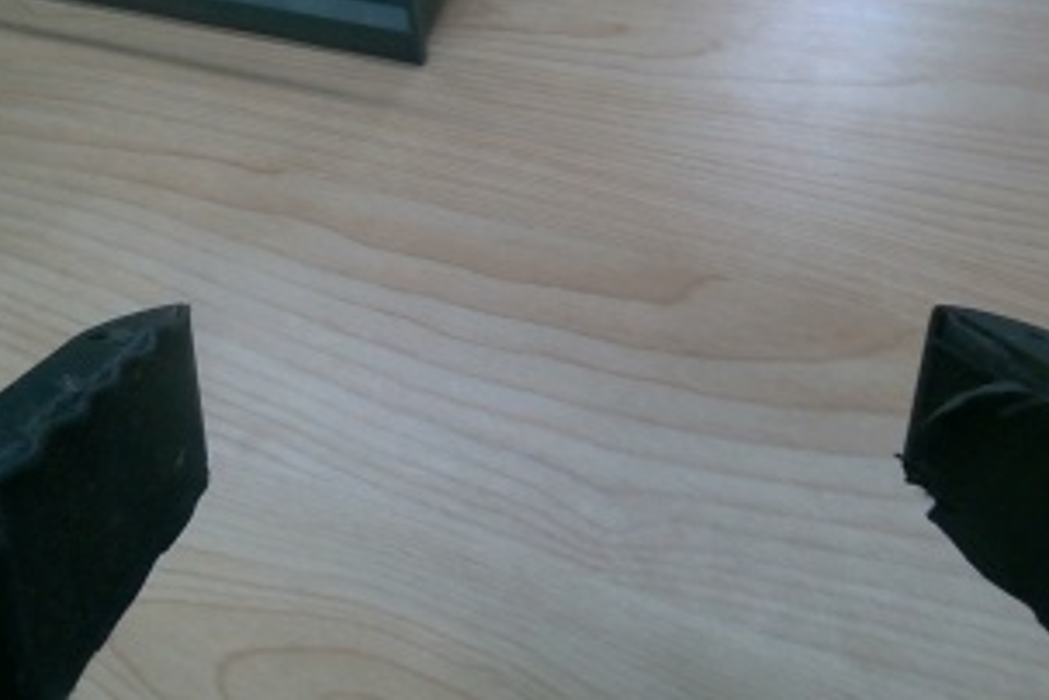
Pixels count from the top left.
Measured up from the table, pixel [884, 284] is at 0.0 in.
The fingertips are 2.9 in off the table.
